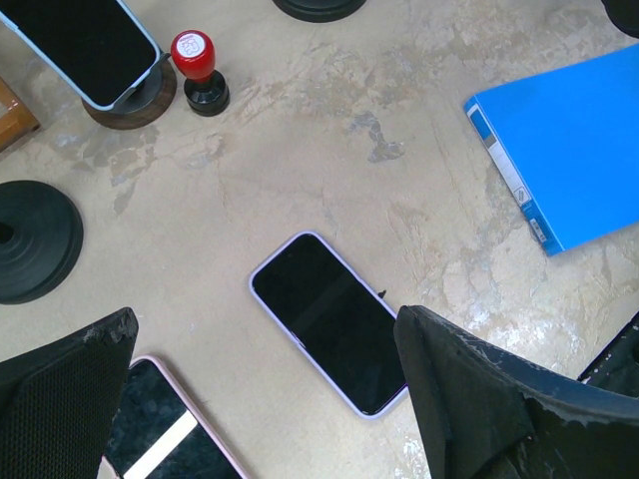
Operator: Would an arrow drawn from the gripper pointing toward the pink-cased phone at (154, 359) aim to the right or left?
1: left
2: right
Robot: 1
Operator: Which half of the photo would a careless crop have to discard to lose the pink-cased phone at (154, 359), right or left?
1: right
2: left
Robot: 2
